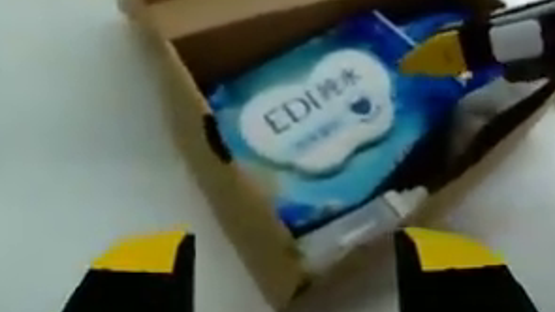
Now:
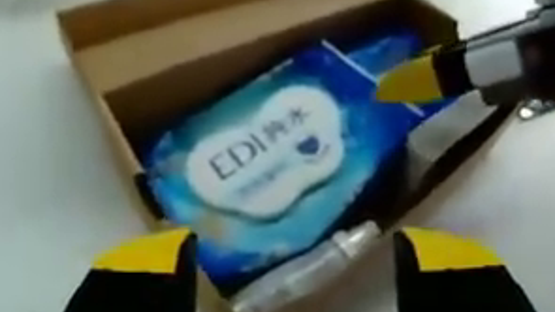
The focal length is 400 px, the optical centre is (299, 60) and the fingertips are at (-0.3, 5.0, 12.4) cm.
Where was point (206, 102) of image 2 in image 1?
[260, 60]
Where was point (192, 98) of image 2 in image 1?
[248, 55]
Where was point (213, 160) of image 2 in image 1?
[268, 115]
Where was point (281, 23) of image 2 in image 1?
out of view
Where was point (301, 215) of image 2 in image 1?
[354, 172]
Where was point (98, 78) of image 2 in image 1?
[165, 26]
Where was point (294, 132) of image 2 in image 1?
[347, 92]
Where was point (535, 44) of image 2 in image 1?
out of view
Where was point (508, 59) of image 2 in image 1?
[531, 37]
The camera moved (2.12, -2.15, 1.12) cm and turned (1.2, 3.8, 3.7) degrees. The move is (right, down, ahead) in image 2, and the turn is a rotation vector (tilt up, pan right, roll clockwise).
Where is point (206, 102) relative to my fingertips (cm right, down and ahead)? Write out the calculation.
Same point in image 1: (260, 60)
Lens distortion: too large to triangulate
Depth by eye: about 26.7 cm
Right of the camera: about -6.4 cm
Down from the camera: about 2.8 cm
Offset = (right, down, depth) - fingertips = (-6.4, 2.8, 26.7) - (-0.3, 5.0, 12.4) = (-6.1, -2.2, 14.3) cm
If I closed now, would that point be between the fingertips? no
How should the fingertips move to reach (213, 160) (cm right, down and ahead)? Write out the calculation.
Same point in image 1: (268, 115)
Lens distortion: too large to triangulate
Depth by eye: about 24.5 cm
Right of the camera: about -5.4 cm
Down from the camera: about 6.4 cm
Offset = (right, down, depth) - fingertips = (-5.4, 6.4, 24.5) - (-0.3, 5.0, 12.4) = (-5.1, 1.4, 12.1) cm
If I closed now, would that point be between the fingertips? no
